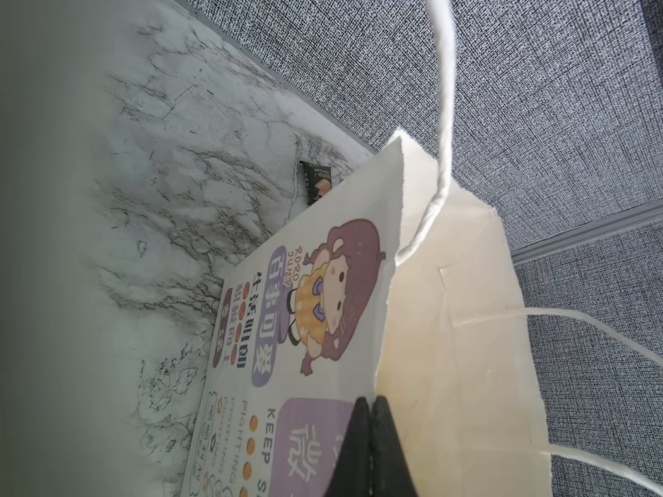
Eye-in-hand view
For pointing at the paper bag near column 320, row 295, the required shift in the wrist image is up.
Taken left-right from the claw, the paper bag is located 1.7 centimeters left.
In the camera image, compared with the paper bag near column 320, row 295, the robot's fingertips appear lower.
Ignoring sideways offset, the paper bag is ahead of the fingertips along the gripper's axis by 3.8 centimeters.
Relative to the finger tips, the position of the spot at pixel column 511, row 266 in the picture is higher.
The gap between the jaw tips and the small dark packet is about 39.3 centimeters.
